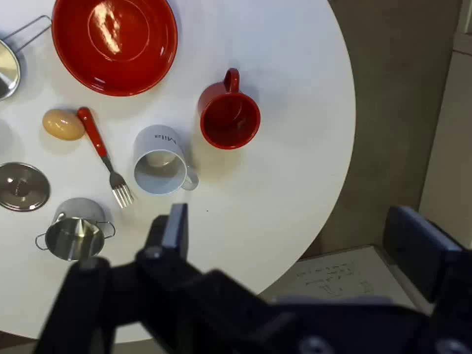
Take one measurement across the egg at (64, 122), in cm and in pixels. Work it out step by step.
Physical size ≈ 4.3 cm
Edge pixels: (60, 138), (67, 111)
Size in the image = √((67 - 60)² + (138 - 111)²) = 28 px
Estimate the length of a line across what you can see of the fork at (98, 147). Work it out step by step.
Physical size ≈ 18.9 cm
Edge pixels: (79, 108), (128, 205)
Size in the image = √((128 - 79)² + (205 - 108)²) = 109 px
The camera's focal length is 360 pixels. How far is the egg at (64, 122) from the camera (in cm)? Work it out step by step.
Depth = focal length × physical size / size in the image = 360 × 4.3 / 28 = 55.3 cm
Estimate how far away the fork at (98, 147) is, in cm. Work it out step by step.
Depth = focal length × physical size / size in the image = 360 × 18.9 / 109 = 62.4 cm
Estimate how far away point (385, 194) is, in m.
1.694
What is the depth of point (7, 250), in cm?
67.5
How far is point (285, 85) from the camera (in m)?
0.602
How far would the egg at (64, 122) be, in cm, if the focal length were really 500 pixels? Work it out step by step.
Depth = focal length × physical size / size in the image = 500 × 4.3 / 28 = 76.8 cm
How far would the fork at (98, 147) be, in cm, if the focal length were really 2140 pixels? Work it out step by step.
Depth = focal length × physical size / size in the image = 2140 × 18.9 / 109 = 371.1 cm
